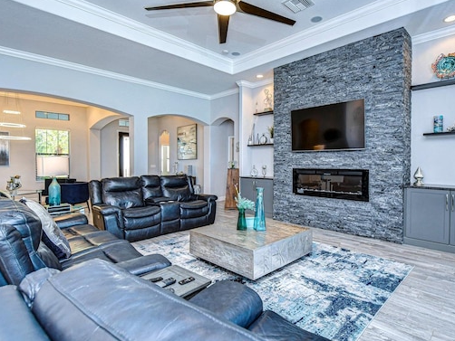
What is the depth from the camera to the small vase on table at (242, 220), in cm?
321.1
